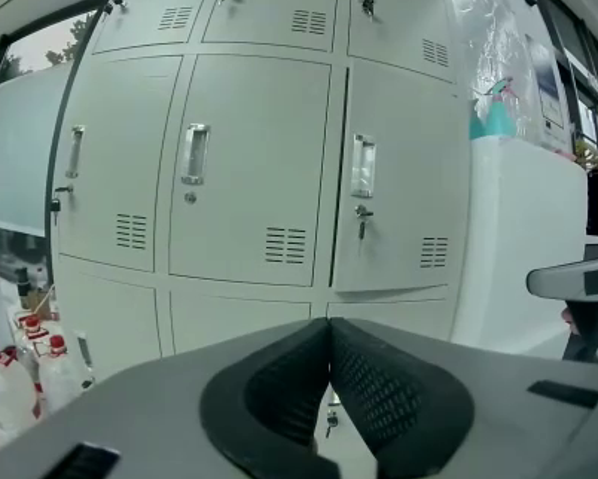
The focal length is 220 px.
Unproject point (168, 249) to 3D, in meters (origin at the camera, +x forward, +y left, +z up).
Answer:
(0.399, 0.242, -0.022)

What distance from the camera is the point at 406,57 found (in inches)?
13.99

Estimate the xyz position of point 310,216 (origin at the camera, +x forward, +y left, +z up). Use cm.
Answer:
(39.7, -1.9, 4.1)

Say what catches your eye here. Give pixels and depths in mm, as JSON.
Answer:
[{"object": "lockers", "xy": [238, 176], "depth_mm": 382}]

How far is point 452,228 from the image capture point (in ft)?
1.34

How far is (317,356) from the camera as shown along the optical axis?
3.98 inches

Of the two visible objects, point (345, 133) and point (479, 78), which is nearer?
point (345, 133)

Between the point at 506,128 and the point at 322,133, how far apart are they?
506 mm

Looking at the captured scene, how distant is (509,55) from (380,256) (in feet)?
2.89

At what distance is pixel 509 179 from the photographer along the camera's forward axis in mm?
344

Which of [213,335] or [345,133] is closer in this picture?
[345,133]

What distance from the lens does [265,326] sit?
16.84 inches

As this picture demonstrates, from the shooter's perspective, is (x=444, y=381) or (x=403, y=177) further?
(x=403, y=177)

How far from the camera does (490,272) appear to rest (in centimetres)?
37.8

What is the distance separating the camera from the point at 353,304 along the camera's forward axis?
0.43 metres

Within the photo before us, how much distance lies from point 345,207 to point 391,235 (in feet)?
0.34

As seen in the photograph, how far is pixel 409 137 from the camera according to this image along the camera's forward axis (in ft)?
1.21

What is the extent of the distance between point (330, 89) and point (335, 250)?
0.30 metres
